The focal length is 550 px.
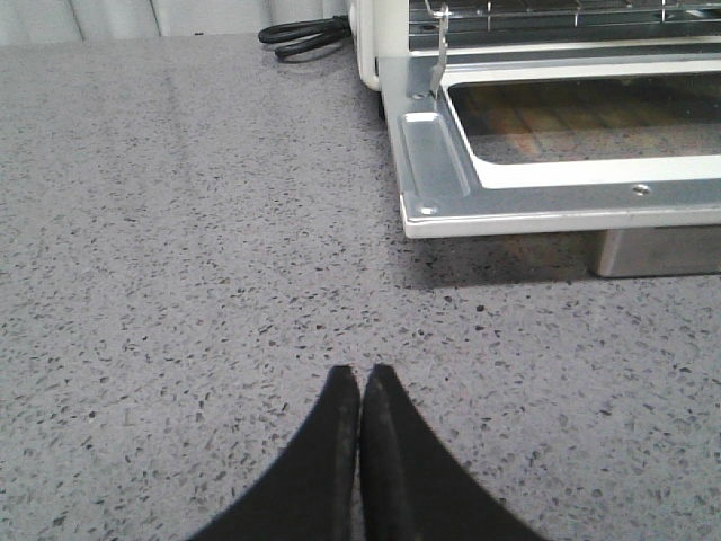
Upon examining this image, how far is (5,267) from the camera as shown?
0.824 feet

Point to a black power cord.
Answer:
(305, 34)

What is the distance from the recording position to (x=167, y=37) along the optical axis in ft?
1.858

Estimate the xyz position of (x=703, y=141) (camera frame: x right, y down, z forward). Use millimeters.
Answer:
(178, -56, 292)

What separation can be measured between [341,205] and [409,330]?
0.300 feet

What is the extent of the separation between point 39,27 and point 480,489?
64.6 centimetres

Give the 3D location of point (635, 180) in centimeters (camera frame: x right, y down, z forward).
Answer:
(9.9, -2.4, 20.1)

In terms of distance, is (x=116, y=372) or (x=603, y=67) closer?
(x=116, y=372)

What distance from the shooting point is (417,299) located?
0.686ft

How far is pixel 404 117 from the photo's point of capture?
25.8 cm

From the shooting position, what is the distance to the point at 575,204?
0.195m

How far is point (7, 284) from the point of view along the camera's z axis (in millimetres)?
240

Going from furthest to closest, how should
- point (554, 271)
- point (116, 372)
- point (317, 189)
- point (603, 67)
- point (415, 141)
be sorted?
point (603, 67) > point (317, 189) > point (415, 141) > point (554, 271) > point (116, 372)

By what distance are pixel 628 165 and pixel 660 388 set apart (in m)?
0.083

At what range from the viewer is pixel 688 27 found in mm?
377

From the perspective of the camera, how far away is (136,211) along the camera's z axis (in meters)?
0.282

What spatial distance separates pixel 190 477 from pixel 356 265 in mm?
103

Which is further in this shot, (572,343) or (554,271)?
(554,271)
